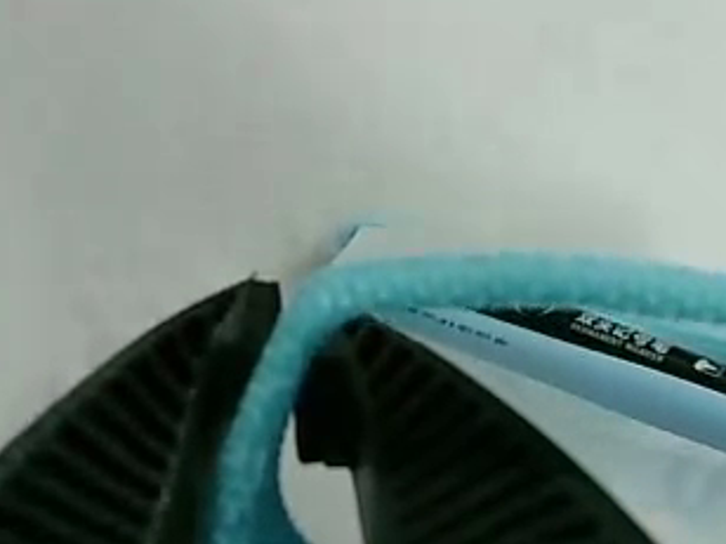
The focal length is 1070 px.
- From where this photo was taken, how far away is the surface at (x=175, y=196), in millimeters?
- 265 mm
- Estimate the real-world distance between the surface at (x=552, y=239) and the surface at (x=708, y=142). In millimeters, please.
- 47 mm
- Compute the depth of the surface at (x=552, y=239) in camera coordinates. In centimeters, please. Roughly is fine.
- 28 cm
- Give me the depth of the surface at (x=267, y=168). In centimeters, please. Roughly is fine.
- 27 cm
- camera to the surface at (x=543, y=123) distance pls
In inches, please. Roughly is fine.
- 11 in
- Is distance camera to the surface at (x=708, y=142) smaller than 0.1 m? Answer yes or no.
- no
